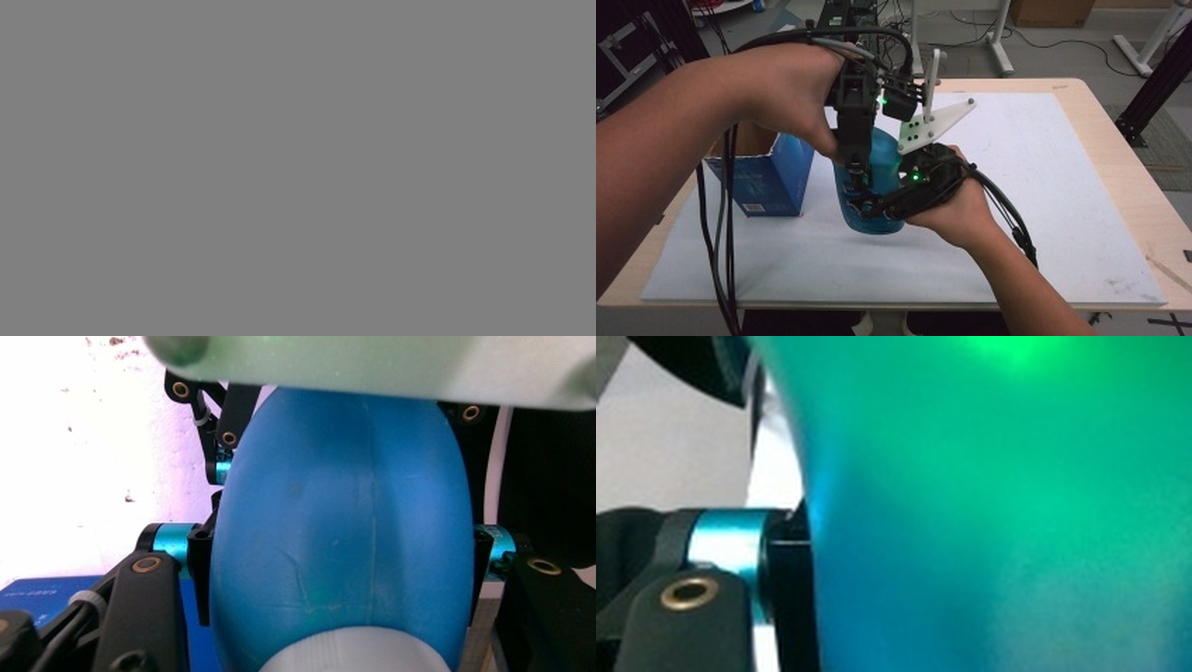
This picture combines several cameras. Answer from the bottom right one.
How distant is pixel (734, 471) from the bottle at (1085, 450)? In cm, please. About 118.3 cm apart.
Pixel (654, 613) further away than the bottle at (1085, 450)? Yes.
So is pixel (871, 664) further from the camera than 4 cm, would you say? Yes.
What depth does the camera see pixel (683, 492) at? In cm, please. It's 116.3 cm away.
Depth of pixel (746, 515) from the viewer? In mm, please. Its depth is about 93 mm.
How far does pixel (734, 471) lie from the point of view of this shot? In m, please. Looks like 1.191 m.
